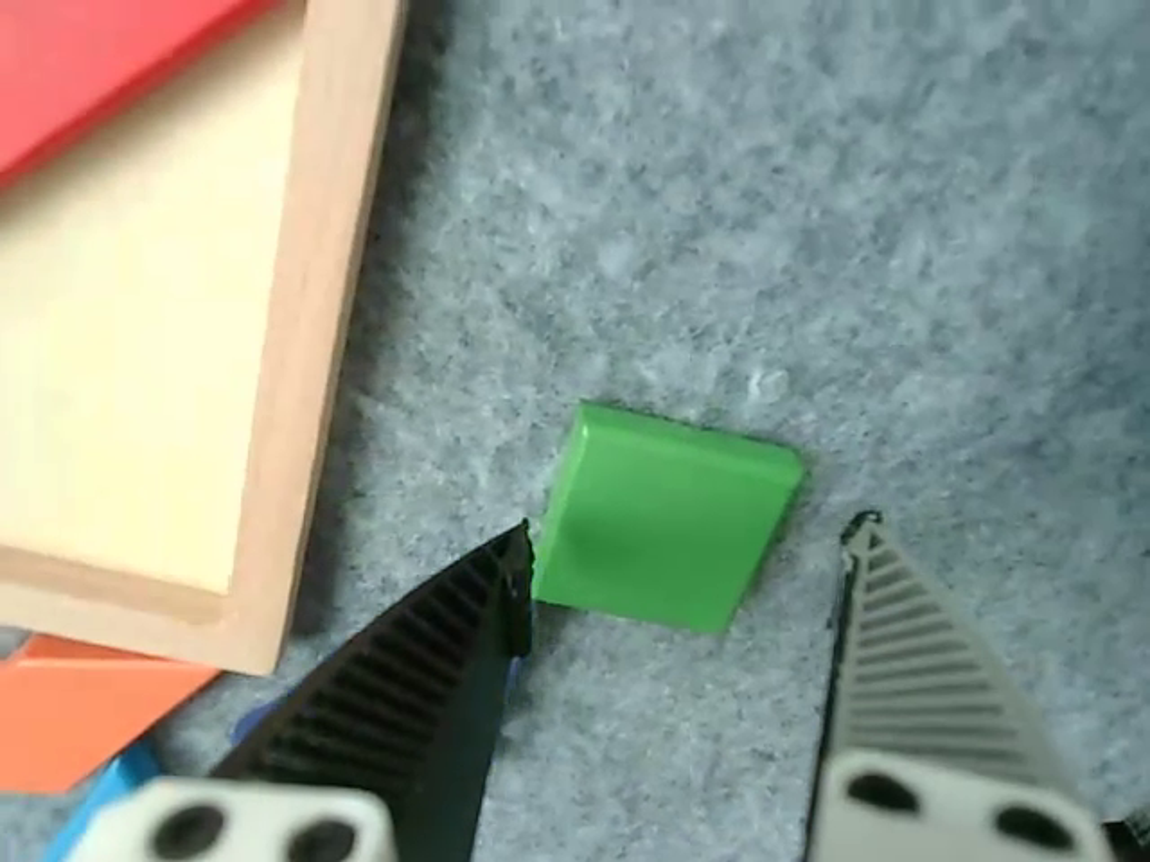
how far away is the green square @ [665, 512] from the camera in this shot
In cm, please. Depth: 12.5 centimeters.
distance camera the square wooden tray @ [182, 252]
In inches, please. Roughly 4.4 inches.
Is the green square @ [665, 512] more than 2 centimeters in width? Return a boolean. True
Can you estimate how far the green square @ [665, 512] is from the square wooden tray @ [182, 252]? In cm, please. I get 7.8 centimeters.
